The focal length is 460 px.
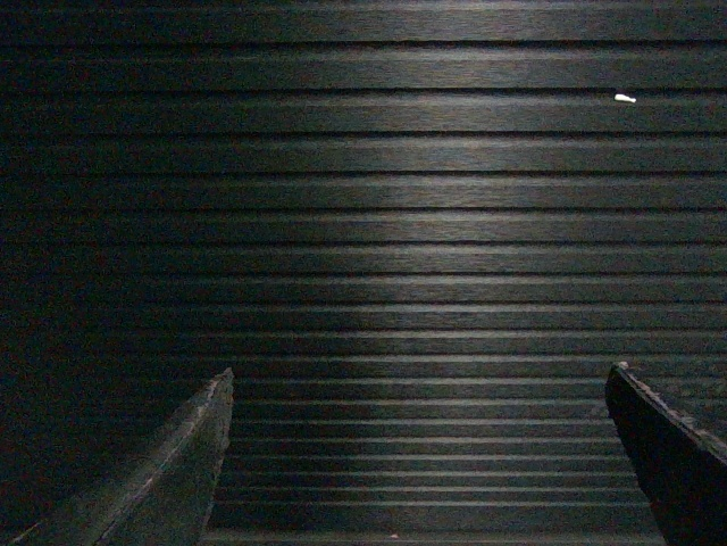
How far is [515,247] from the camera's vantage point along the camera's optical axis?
0.29 m

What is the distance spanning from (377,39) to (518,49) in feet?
0.24

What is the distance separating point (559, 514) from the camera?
43.2 cm

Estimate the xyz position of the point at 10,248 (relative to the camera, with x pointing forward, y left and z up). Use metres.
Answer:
(0.285, 0.229, 0.021)

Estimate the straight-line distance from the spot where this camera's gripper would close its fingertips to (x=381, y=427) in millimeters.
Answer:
298

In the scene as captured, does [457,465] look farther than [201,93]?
Yes

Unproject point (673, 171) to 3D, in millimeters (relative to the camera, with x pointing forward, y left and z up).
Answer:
(262, -172, 64)

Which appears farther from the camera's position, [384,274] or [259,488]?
[259,488]

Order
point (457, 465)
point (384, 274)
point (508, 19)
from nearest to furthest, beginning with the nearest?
1. point (508, 19)
2. point (384, 274)
3. point (457, 465)

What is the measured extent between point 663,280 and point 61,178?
37.9 centimetres

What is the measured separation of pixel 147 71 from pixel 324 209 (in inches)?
4.66

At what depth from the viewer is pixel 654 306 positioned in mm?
307

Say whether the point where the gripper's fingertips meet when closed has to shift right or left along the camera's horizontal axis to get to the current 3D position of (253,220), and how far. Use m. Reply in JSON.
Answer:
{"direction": "left", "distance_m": 0.082}

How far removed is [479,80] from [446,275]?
11.9cm

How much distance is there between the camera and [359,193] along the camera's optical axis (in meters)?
0.27

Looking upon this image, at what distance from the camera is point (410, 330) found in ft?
1.06

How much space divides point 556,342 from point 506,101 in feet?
0.56

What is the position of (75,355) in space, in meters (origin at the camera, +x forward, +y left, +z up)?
(0.329, 0.217, -0.054)

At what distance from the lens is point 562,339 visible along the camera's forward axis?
32.1 centimetres

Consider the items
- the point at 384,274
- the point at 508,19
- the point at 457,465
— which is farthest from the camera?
the point at 457,465

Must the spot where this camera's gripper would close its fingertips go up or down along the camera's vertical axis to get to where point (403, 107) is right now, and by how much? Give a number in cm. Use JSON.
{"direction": "up", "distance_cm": 11.7}

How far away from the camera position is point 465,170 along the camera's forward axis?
0.26m

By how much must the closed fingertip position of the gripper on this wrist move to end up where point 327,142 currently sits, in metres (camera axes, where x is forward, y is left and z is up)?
(0.155, 0.035, 0.101)

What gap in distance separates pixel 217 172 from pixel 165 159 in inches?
1.17

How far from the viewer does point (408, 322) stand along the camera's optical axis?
0.32 metres

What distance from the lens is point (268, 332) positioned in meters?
0.32

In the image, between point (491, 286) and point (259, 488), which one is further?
point (259, 488)
